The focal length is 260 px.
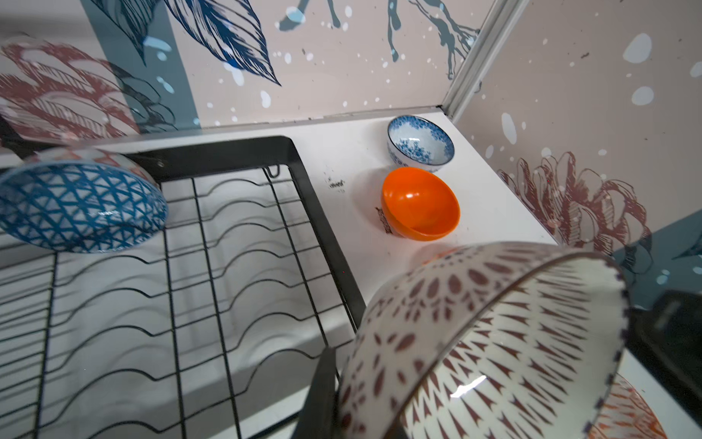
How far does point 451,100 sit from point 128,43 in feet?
2.044

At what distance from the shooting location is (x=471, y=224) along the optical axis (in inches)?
17.05

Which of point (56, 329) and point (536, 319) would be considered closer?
point (536, 319)

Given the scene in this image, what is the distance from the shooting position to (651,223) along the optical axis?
1.317 feet

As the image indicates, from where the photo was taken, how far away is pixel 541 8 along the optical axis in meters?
0.454

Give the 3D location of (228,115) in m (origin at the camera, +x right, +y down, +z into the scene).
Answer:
(-0.217, -0.172, 0.445)

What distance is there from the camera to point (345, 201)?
0.397 meters

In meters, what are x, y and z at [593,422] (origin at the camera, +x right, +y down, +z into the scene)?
(0.097, 0.076, 0.107)

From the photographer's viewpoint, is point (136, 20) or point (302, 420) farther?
point (136, 20)

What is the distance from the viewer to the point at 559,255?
0.065m

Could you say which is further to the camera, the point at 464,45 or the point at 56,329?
the point at 464,45

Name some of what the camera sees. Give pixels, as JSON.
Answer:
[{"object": "black dish rack", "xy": [322, 233]}]

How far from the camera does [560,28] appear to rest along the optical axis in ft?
1.435

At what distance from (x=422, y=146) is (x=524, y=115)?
0.756 ft

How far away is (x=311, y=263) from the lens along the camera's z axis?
1.006 feet

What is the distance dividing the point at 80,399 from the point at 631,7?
0.749m

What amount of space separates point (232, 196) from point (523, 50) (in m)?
0.585

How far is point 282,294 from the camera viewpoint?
0.280 metres
